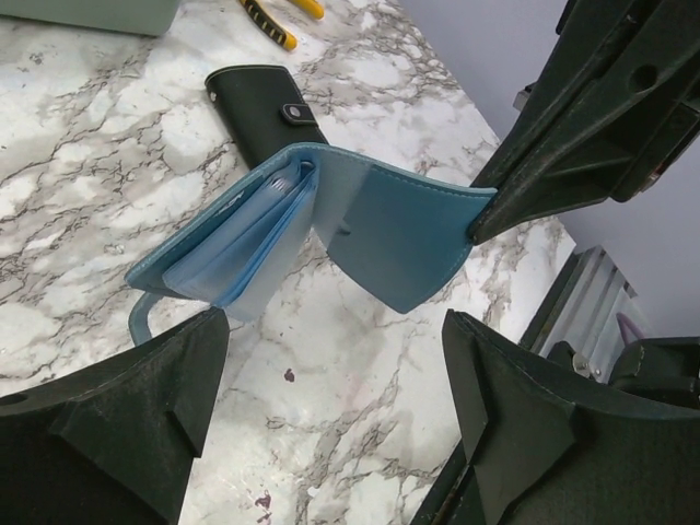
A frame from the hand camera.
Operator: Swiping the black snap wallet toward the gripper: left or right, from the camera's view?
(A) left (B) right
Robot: (B) right
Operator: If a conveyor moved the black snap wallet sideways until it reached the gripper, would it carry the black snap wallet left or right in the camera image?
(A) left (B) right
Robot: (B) right
